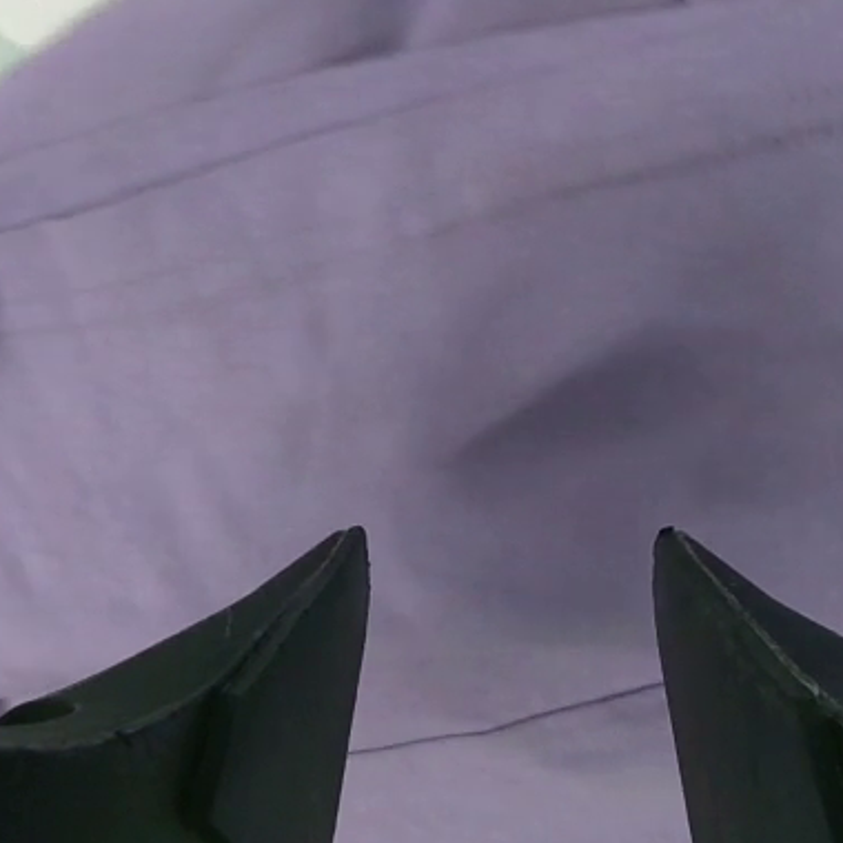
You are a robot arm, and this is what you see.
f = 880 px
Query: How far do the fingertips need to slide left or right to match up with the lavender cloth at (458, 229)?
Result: left: 0.009 m
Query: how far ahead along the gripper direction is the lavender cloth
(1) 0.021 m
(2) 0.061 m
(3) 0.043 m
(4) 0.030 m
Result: 3
